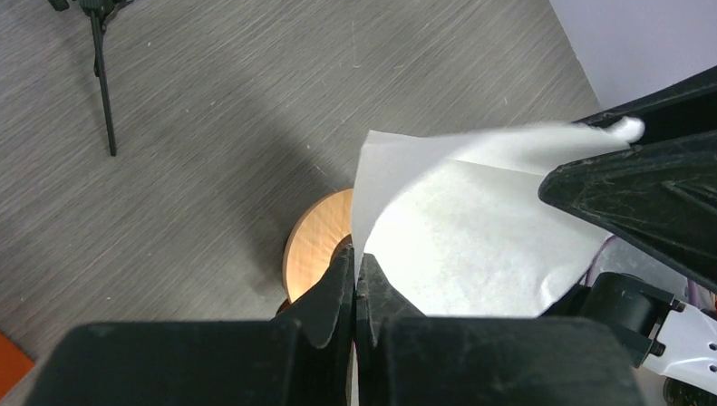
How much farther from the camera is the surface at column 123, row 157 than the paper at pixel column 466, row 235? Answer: The surface at column 123, row 157 is farther by 14 cm.
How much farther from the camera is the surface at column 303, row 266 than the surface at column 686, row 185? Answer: The surface at column 303, row 266 is farther by 16 cm.
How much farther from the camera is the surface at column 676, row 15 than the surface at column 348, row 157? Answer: The surface at column 676, row 15 is farther by 6 cm.
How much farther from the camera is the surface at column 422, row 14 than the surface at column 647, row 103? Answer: The surface at column 422, row 14 is farther by 28 cm.
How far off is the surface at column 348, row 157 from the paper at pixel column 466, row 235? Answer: Roughly 23 cm.
